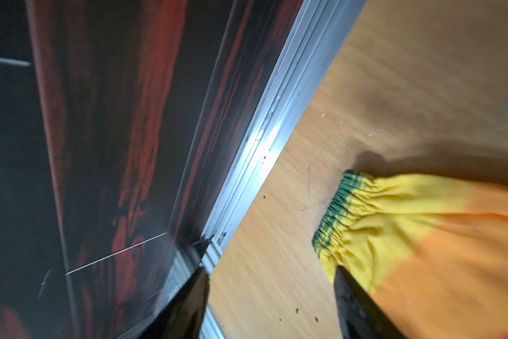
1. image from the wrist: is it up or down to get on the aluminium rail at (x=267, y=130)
up
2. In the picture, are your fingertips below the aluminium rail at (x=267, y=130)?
yes
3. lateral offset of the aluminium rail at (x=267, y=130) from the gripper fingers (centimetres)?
0.4 cm right
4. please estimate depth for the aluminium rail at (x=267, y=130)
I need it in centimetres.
approx. 22.4 cm
